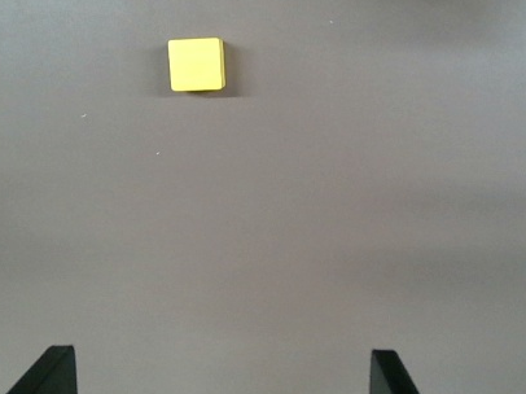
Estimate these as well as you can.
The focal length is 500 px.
**What depth does the camera see the yellow block at?**
About 48.7 centimeters

**How far do I need to slide sideways to line up with the yellow block?**
Left by 4.9 centimeters

